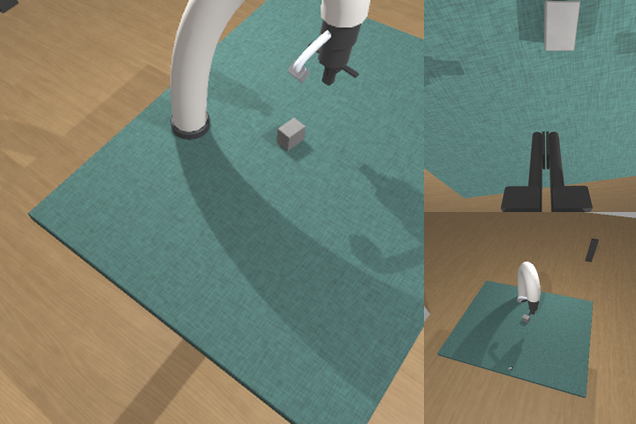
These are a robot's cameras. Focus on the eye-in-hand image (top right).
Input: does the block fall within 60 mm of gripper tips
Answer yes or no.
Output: no
